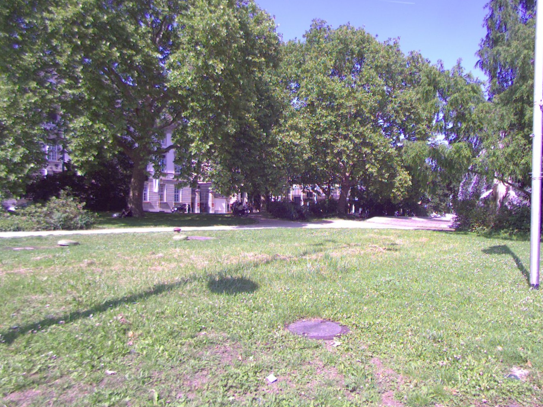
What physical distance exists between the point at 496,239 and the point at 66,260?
15.2m

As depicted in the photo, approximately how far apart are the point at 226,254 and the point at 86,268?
99.4 inches

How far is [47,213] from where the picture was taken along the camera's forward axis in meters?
19.9

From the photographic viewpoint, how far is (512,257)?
31.0 ft

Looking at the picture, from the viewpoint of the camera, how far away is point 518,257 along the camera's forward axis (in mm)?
9562

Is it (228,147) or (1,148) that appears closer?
(1,148)

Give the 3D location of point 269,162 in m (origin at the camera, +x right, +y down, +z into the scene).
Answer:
(-0.13, -2.65, 27.17)

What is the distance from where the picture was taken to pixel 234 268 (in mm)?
6045

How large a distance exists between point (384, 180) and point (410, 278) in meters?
37.7

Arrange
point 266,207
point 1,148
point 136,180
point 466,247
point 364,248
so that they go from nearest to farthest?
point 364,248 → point 466,247 → point 1,148 → point 136,180 → point 266,207

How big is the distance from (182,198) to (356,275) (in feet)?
222

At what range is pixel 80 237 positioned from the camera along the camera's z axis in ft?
41.6

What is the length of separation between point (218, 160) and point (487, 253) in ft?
57.8

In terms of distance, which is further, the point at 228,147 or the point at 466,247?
the point at 228,147

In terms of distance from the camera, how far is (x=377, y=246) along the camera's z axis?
33.1 feet

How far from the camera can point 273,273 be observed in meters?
6.03

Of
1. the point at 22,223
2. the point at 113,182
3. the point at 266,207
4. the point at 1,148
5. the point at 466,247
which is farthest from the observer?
the point at 266,207

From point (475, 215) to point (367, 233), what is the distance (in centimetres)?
816

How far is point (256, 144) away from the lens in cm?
2818

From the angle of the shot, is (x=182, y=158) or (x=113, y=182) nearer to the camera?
(x=182, y=158)

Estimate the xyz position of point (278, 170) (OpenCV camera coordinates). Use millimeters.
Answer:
(498, -2125, 27143)

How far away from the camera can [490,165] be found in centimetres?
1748

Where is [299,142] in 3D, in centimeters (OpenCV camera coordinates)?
(202, -422, 2883)
